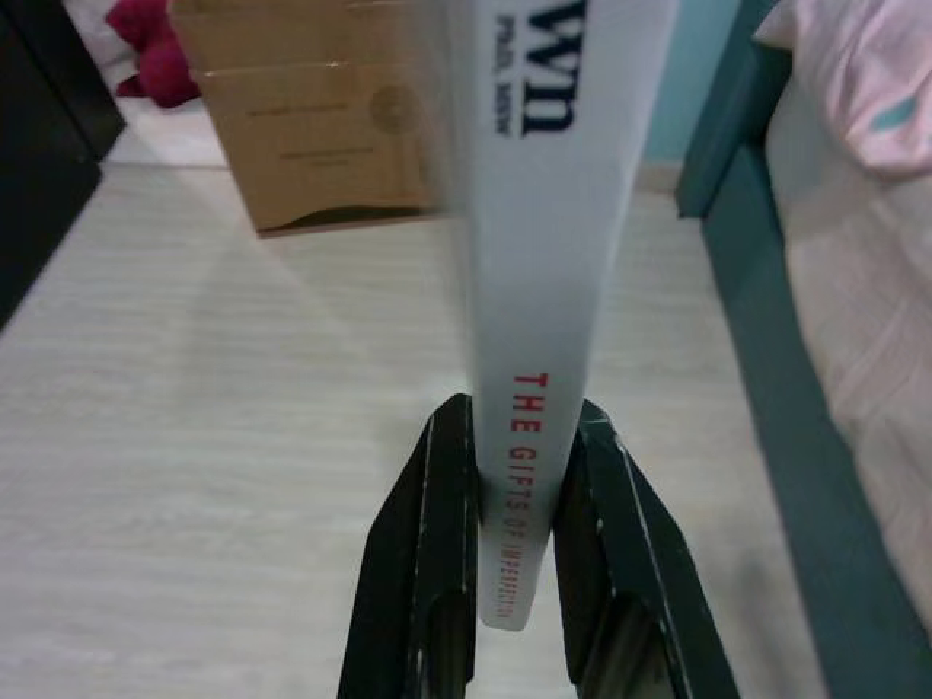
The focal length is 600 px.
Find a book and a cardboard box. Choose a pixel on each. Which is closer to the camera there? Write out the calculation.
Book: at (546, 291), depth ≈ 5.8 cm
Cardboard box: at (315, 124), depth ≈ 94.5 cm
Comparison: 5.8 < 94.5
Closer to the camera: book
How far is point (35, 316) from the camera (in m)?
0.948
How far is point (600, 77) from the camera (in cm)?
4.8
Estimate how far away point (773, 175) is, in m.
0.881
